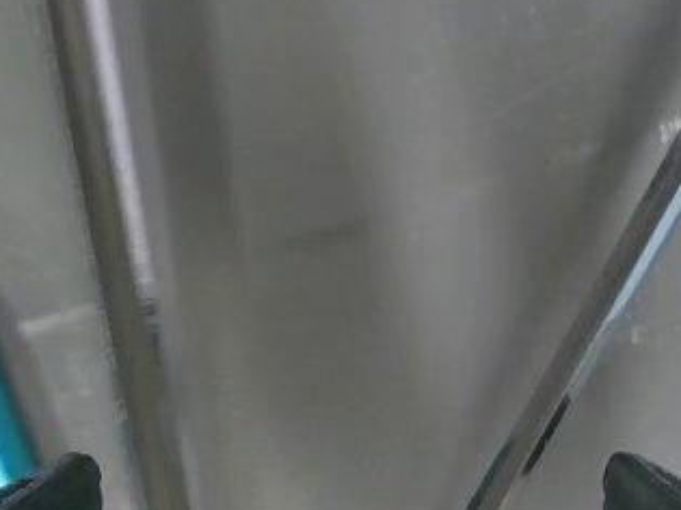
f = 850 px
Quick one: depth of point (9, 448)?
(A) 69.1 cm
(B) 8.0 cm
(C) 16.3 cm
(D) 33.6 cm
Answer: (C) 16.3 cm
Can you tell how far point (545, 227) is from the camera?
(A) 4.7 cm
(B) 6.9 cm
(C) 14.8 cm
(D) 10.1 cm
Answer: (C) 14.8 cm
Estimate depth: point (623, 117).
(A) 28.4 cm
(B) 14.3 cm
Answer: (B) 14.3 cm
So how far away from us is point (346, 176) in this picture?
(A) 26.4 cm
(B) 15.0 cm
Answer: (B) 15.0 cm
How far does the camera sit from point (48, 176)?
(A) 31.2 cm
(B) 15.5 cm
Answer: (B) 15.5 cm
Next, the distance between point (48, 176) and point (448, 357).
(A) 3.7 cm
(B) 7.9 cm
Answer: (B) 7.9 cm
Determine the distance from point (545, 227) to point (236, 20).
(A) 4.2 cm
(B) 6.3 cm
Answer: (B) 6.3 cm
